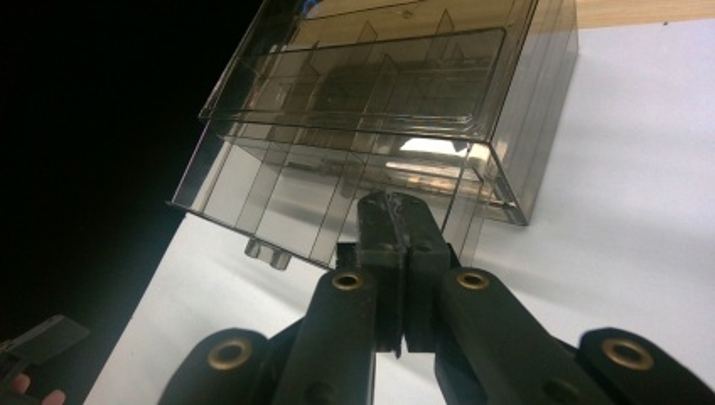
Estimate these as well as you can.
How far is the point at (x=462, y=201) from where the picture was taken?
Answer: Roughly 155 millimetres.
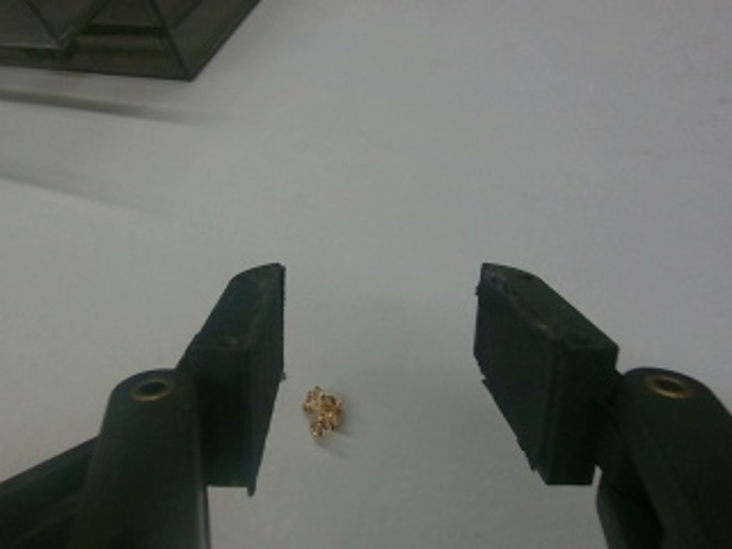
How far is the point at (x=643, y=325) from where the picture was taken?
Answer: Roughly 193 millimetres.
